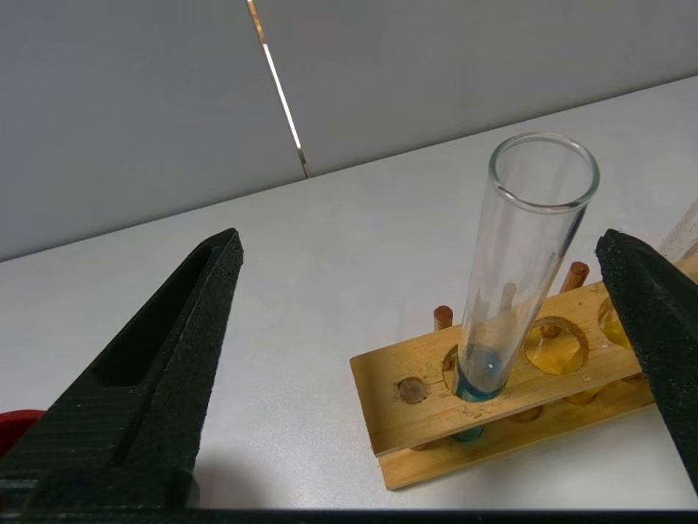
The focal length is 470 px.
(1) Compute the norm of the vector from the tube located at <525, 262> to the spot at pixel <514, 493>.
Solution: Looks like 6.8 inches.
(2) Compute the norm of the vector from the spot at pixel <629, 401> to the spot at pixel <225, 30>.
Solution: Looks like 11.3 inches.
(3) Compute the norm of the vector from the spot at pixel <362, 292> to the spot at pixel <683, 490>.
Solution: Looks like 7.6 inches.
